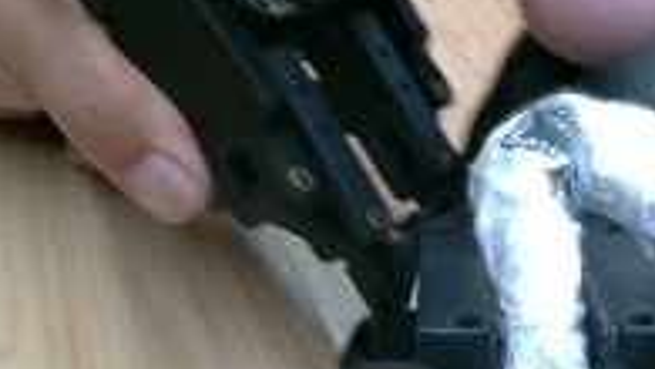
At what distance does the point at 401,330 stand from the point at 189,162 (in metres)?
0.085

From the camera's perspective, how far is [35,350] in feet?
0.634

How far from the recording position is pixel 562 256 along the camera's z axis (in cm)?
8.7

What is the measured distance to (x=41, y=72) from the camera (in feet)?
0.560

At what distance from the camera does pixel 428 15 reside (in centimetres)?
38.5

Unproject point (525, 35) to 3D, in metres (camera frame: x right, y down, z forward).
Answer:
(0.036, -0.027, 0.128)

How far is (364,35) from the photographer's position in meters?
0.183

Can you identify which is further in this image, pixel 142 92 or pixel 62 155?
pixel 62 155

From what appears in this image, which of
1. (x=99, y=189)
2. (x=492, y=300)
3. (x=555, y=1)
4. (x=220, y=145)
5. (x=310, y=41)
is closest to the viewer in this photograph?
(x=492, y=300)

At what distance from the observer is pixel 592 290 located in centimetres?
8.1

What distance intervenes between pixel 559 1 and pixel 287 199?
2.63 inches

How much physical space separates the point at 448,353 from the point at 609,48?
6.2 centimetres

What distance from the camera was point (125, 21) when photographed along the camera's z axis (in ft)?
0.521

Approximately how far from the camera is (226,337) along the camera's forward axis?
210 millimetres

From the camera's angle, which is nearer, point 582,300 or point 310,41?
point 582,300

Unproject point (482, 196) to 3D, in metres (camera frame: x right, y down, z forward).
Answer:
(0.021, 0.002, 0.099)

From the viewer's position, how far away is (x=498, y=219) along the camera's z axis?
92 millimetres

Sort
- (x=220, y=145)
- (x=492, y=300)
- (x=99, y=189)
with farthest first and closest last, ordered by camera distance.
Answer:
(x=99, y=189)
(x=220, y=145)
(x=492, y=300)

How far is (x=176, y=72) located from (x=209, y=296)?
8.3 centimetres

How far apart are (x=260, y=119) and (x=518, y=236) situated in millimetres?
72

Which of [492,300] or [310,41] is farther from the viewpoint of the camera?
[310,41]

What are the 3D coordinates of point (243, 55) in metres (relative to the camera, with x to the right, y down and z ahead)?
(-0.015, -0.025, 0.147)

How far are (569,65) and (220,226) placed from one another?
141mm
